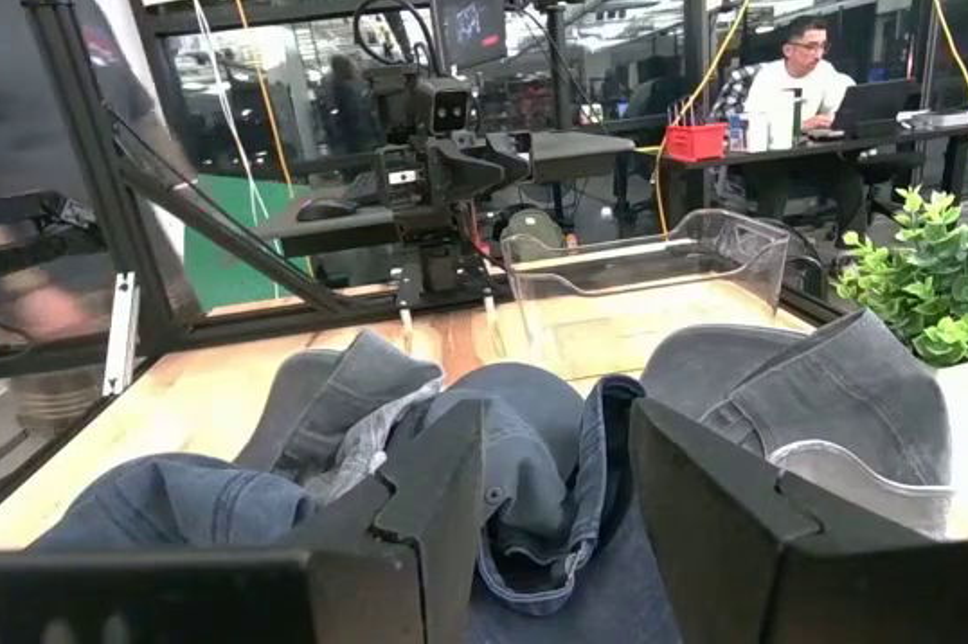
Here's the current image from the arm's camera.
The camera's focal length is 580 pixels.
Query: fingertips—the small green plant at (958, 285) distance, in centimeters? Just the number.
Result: 33
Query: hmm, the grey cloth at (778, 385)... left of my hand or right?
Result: right
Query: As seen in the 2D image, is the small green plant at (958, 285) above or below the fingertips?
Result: above
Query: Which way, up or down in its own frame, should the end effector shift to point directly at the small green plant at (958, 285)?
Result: down
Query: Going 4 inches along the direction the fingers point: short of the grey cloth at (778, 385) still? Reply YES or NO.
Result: YES
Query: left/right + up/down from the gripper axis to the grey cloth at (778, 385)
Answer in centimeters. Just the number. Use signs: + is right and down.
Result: 16, 11
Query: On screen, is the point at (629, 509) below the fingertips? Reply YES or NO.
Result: YES
